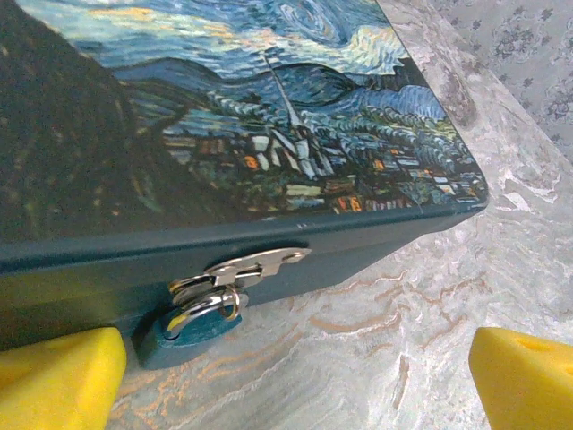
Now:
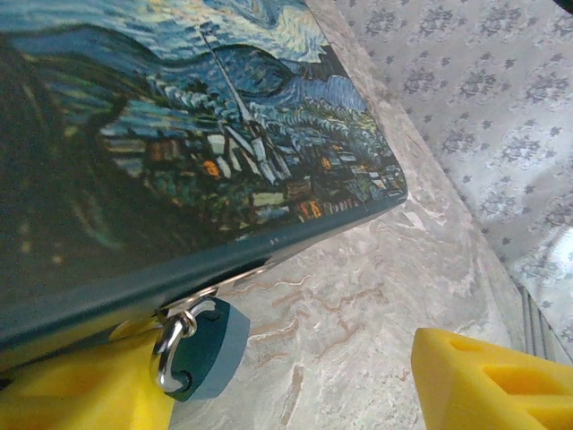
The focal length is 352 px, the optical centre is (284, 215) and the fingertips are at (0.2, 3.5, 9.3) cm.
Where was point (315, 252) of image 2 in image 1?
[412, 246]
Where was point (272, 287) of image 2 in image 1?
[373, 283]
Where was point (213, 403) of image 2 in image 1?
[332, 388]
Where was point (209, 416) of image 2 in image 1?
[330, 398]
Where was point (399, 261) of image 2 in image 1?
[502, 247]
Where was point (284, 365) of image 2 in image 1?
[390, 355]
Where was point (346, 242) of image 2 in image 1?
[442, 233]
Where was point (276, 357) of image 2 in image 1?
[382, 348]
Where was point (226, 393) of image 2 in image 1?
[342, 380]
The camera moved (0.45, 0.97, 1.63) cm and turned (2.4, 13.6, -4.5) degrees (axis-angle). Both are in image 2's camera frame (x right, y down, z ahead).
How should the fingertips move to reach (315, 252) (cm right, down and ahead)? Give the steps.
In image 1: (412, 246)
Lens distortion: small
Corrected for the turn = (412, 246) rotated by (-2.4, -13.6, 4.5) degrees = (321, 265)
Shift in y = 265 − 252 = 13 px
Pixels from centre = 265 − 215 = 50 px
Depth = (focal length × move down − pixels from centre × move ahead) ÷ shift = (352 × 0.97 − 50 × 1.63) ÷ 13 = (341.44 − 81.5) ÷ 13 = 259.94 ÷ 13 = 20.0 cm
Right of the camera = (x − centre x) × depth ÷ focal length = (315 − 284) × 20.0 ÷ 352 = 1.8 cm
Down from the camera = (y − centre y) × depth ÷ focal length = (252 − 215) × 20.0 ÷ 352 = 2.1 cm
From the fingertips = (right, down, depth) − fingertips = (1.8, 2.1, 20.0) − (0.2, 3.5, 9.3) = (1.6, -1.4, 10.7) cm
Between the fingers? no
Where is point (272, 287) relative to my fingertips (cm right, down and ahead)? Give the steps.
In image 1: (373, 283)
Lens distortion: small
Corrected for the turn = (373, 283) rotated by (-2.4, -13.6, 4.5) degrees = (282, 300)
Shift in y = 300 − 287 = 13 px
Pixels from centre = 300 − 215 = 85 px
Depth = (focal length × move down − pixels from centre × move ahead) ÷ shift = (352 × 0.97 − 85 × 1.63) ÷ 13 = (341.44 − 138.55) ÷ 13 = 202.89 ÷ 13 = 15.6 cm
Right of the camera = (x − centre x) × depth ÷ focal length = (272 − 284) × 15.6 ÷ 352 = -0.5 cm
Down from the camera = (y − centre y) × depth ÷ focal length = (287 − 215) × 15.6 ÷ 352 = 3.2 cm
From the fingertips = (right, down, depth) − fingertips = (-0.5, 3.2, 15.6) − (0.2, 3.5, 9.3) = (-0.7, -0.3, 6.3) cm
Between the fingers? no
